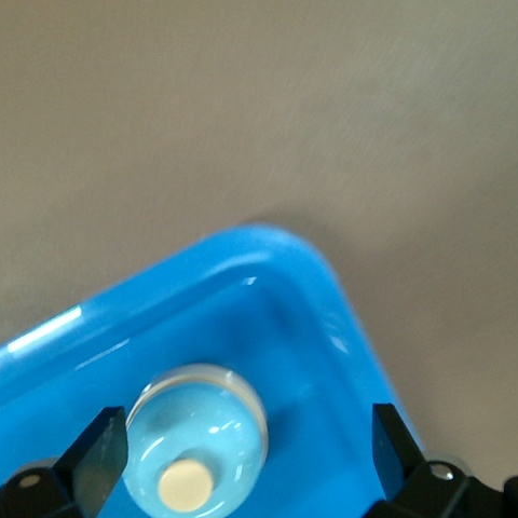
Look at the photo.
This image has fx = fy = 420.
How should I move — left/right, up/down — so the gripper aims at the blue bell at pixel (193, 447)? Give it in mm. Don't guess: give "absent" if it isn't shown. To aim the arm at the blue bell at pixel (193, 447), jog it 21 millimeters to the left and 12 millimeters down.
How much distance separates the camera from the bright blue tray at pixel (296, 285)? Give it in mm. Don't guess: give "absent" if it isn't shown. Along the camera's viewing axis, the bright blue tray at pixel (296, 285) is 168 millimeters out.
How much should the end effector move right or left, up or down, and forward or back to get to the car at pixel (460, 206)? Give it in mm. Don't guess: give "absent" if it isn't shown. absent
